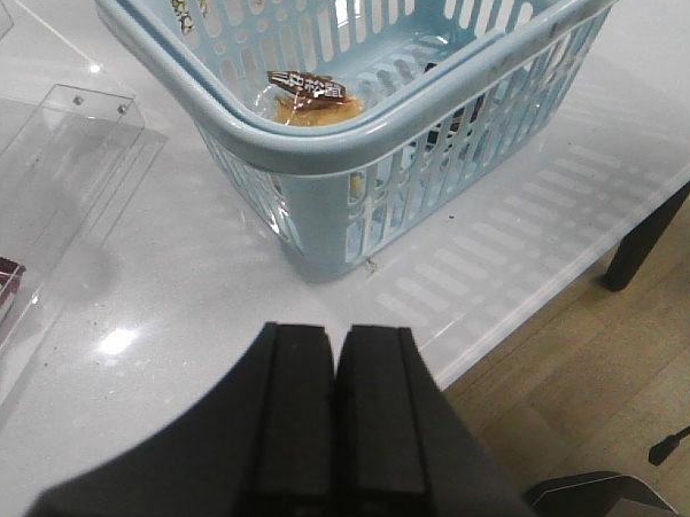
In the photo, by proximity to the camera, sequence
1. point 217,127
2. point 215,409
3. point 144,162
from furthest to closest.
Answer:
point 144,162 > point 217,127 > point 215,409

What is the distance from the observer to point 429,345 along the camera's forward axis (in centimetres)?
39.0

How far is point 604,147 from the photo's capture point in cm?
47.0

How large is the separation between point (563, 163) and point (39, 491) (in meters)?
0.442

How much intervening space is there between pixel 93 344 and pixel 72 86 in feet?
0.874

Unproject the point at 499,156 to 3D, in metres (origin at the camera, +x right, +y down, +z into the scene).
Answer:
(0.122, -0.080, 0.442)

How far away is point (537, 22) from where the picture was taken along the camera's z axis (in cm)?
27.2

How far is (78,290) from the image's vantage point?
1.379 ft

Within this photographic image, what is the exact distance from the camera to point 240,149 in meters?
0.253

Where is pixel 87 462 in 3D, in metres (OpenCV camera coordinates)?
(-0.161, 0.128, 0.359)

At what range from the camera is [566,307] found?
119.8 cm

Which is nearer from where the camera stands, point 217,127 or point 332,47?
point 217,127

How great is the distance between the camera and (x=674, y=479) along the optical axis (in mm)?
1034

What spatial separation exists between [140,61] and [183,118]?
0.693ft

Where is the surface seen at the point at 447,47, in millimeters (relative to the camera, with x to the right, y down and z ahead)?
(96, -199, 527)

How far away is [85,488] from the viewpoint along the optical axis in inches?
2.60

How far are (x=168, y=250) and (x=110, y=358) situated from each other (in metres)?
0.090

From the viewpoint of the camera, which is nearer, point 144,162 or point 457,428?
point 457,428

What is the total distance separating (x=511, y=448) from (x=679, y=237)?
0.624 meters

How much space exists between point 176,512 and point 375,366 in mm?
44

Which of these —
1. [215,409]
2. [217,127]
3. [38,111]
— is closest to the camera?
[215,409]

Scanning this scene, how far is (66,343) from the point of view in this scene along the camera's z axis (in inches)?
15.71

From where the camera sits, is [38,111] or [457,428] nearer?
[457,428]
